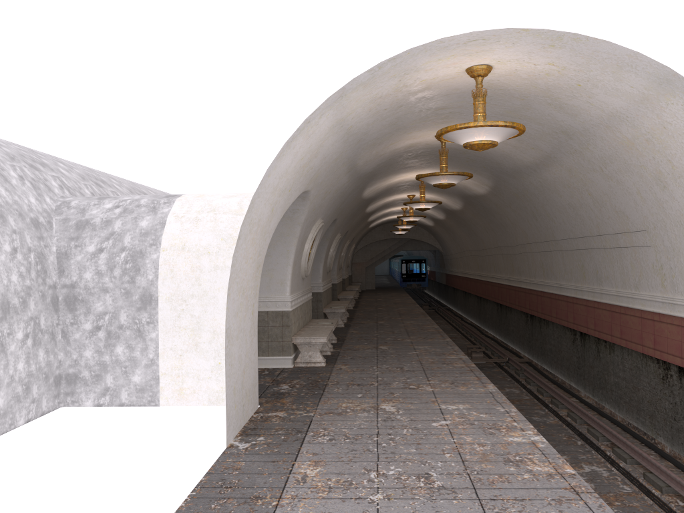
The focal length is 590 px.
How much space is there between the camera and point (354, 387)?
8.48m

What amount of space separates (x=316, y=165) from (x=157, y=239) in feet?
7.52

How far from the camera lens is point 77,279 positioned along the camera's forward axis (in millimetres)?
7629

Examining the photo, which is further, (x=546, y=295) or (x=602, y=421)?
(x=546, y=295)

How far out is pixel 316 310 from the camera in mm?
16151

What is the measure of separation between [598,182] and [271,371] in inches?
238

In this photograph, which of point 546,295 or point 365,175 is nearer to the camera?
point 365,175

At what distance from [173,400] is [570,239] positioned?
8388mm

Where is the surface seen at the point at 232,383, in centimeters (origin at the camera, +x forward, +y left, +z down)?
(611, 113, 130)

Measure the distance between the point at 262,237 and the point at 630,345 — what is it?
642 cm

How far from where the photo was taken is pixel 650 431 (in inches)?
362

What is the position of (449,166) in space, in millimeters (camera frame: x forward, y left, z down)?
(13858, -2524, -2102)

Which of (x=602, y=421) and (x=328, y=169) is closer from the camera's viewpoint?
(x=328, y=169)

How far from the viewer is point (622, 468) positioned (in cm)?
803

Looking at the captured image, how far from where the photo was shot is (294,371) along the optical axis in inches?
384

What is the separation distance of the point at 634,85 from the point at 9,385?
7.48 metres

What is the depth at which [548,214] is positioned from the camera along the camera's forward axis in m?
12.5

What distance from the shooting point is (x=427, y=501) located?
4.43 meters

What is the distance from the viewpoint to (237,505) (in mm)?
4410

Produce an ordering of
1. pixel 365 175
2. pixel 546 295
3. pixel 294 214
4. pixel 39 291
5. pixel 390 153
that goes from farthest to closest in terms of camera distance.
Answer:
pixel 546 295, pixel 365 175, pixel 390 153, pixel 294 214, pixel 39 291

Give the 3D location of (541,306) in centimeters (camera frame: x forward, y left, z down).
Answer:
(1481, -499, 126)

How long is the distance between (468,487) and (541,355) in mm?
11385

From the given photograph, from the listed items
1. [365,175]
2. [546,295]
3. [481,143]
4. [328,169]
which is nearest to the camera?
[481,143]
